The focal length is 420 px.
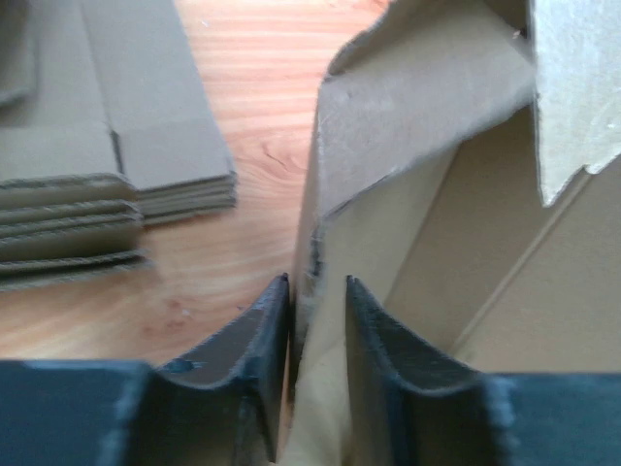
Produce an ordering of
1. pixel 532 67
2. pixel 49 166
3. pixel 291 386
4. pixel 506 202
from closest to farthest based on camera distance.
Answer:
pixel 532 67
pixel 291 386
pixel 506 202
pixel 49 166

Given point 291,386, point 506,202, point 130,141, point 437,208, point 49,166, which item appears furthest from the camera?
point 130,141

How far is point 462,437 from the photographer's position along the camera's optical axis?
43 millimetres

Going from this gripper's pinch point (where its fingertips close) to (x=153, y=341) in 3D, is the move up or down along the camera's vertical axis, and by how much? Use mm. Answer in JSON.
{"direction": "down", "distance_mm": 37}

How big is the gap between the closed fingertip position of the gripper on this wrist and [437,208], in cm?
7.2

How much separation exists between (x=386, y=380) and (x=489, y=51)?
8.2 cm

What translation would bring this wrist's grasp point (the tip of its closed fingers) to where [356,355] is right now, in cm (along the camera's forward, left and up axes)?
(-3.7, -1.0, -1.4)

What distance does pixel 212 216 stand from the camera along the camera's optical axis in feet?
0.868

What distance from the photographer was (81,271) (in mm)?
173

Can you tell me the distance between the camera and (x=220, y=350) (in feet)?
0.272

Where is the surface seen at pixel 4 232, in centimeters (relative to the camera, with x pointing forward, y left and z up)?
(15.4, 11.1, 0.0)

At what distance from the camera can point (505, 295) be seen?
0.606 ft

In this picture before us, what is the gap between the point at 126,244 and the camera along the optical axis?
183 mm

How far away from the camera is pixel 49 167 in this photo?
0.207m

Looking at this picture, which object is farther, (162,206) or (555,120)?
(162,206)

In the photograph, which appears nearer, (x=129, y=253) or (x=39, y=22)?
(x=129, y=253)

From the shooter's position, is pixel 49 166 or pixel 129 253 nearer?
pixel 129 253

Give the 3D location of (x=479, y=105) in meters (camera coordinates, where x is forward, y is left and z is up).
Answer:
(0.098, -0.040, 0.030)

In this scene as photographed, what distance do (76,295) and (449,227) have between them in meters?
0.187

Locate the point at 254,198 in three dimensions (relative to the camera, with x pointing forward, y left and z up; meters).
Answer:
(0.283, 0.037, 0.023)

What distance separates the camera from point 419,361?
77mm

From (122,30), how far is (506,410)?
315 millimetres

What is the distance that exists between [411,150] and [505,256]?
0.102 m

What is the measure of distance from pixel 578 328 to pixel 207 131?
0.215m

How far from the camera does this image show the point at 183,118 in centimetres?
25.6

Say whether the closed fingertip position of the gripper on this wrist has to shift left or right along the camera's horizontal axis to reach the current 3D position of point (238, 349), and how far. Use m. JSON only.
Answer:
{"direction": "left", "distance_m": 0.017}

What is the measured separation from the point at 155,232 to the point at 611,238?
22.3cm
